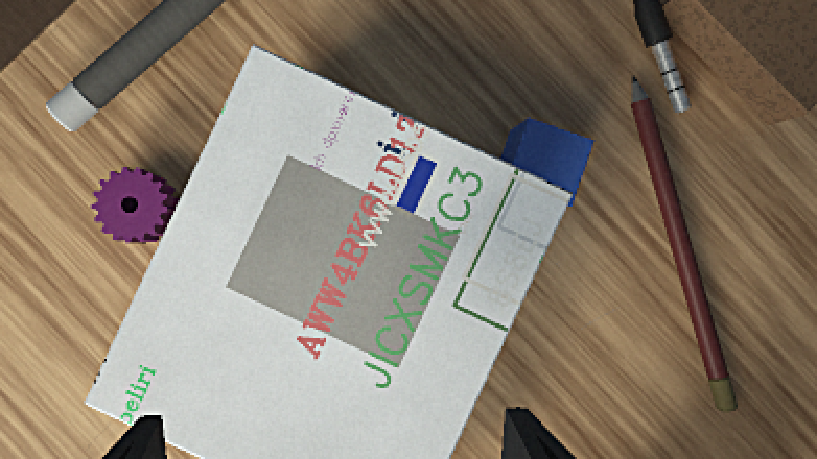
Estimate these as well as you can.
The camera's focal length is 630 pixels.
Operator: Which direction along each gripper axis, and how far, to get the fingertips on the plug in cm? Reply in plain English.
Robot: 13.3 cm to the right, 6.8 cm up and 16.6 cm forward in the gripper frame.
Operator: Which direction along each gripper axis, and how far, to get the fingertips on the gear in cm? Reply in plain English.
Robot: 8.0 cm to the left, 1.0 cm up and 13.8 cm forward in the gripper frame.
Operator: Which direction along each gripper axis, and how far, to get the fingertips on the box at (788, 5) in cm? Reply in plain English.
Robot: 17.4 cm to the right, 8.3 cm up and 15.6 cm forward in the gripper frame.
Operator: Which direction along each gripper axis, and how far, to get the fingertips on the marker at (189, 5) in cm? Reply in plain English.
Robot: 5.5 cm to the left, 8.3 cm up and 16.7 cm forward in the gripper frame.
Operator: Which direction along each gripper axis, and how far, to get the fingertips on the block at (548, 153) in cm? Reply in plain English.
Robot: 8.1 cm to the right, 3.0 cm up and 13.5 cm forward in the gripper frame.
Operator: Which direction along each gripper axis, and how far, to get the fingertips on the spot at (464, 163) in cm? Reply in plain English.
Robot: 4.1 cm to the right, 3.5 cm up and 9.2 cm forward in the gripper frame.
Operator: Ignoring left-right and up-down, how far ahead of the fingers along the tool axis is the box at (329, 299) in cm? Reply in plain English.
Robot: About 8.0 cm, forward only.
